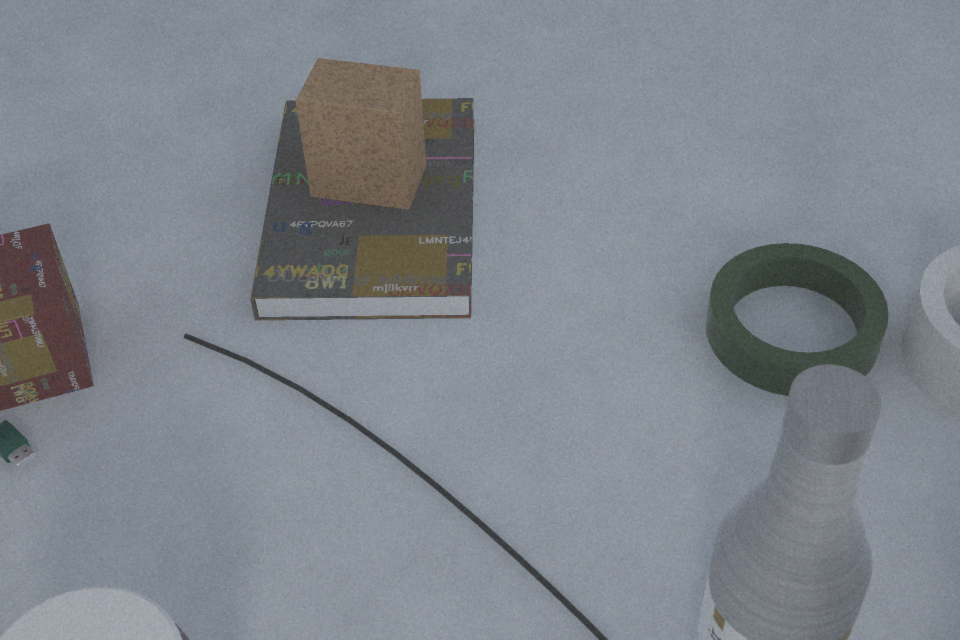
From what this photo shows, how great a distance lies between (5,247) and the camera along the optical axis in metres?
0.734

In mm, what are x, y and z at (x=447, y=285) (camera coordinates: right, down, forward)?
(-19, -21, 772)

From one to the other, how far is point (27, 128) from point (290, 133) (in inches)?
7.75

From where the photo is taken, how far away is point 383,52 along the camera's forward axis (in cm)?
97.0

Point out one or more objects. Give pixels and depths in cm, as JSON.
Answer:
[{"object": "bottle", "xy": [799, 523], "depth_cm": 46.2}, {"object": "box", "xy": [362, 132], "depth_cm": 78.0}]

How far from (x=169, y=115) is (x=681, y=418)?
43.7 centimetres

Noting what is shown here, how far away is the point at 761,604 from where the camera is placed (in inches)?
19.03

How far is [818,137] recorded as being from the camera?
0.890 m

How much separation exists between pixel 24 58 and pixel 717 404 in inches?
23.16

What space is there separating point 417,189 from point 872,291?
0.287 m

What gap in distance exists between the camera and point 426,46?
38.35 inches

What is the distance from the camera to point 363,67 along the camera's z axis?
31.26 inches

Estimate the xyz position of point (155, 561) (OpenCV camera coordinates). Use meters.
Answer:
(-0.167, 0.124, 0.668)

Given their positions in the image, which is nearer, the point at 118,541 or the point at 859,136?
the point at 118,541

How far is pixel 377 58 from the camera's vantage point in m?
0.965

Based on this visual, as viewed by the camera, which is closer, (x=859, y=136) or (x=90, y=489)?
(x=90, y=489)

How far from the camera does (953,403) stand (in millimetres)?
716

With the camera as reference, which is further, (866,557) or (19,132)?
(19,132)
